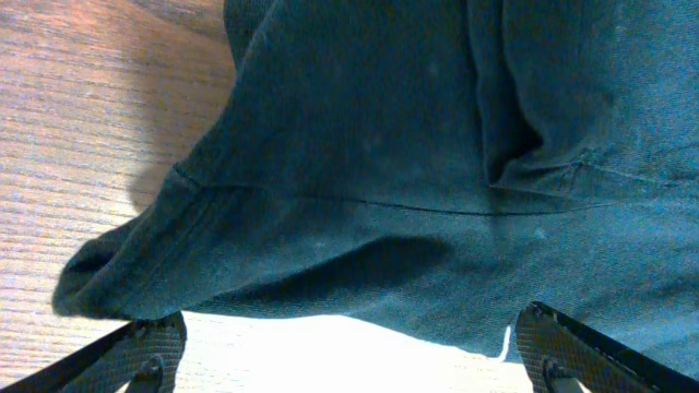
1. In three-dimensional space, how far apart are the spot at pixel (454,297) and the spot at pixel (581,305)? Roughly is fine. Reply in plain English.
Measured point to point, the spot at pixel (454,297) and the spot at pixel (581,305) are 5cm apart.
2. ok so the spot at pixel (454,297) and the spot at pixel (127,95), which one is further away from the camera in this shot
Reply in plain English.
Comparing the spot at pixel (454,297) with the spot at pixel (127,95), the object at greater depth is the spot at pixel (454,297).
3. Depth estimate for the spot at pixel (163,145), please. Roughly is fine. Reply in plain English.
The scene depth at the spot at pixel (163,145) is 10cm.
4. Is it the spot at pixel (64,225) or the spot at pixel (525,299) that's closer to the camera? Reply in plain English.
Of the spot at pixel (525,299) and the spot at pixel (64,225), the one nearer the lens is the spot at pixel (64,225).
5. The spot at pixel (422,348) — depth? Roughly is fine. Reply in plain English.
The spot at pixel (422,348) sits 14cm from the camera.
